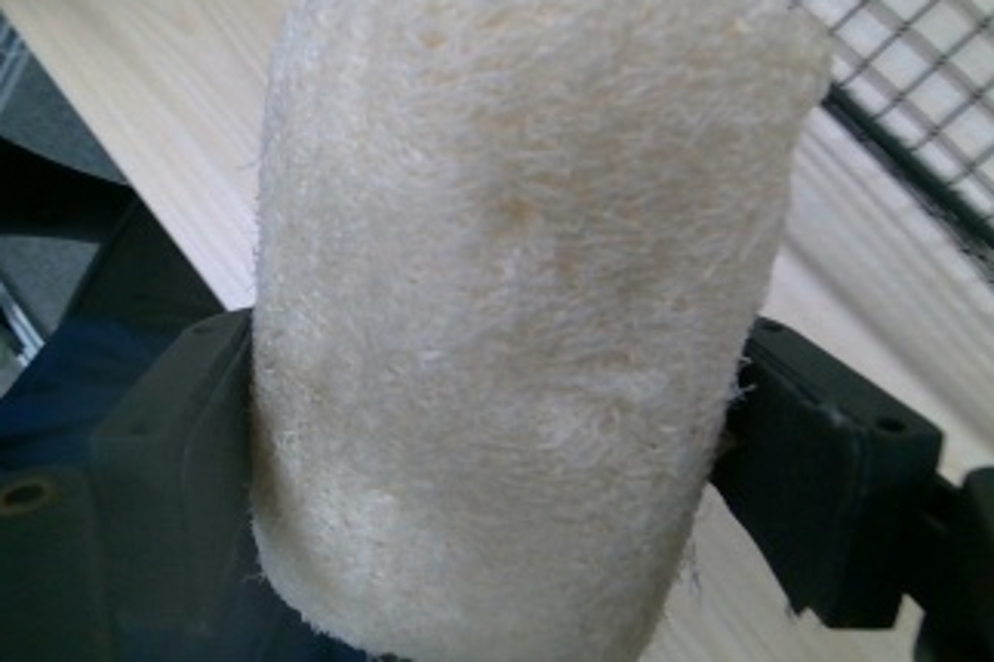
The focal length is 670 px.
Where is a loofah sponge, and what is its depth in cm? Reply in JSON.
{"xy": [540, 106], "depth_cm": 5.6}
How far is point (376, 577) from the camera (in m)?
0.075
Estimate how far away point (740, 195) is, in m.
0.061
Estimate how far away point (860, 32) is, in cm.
18.6
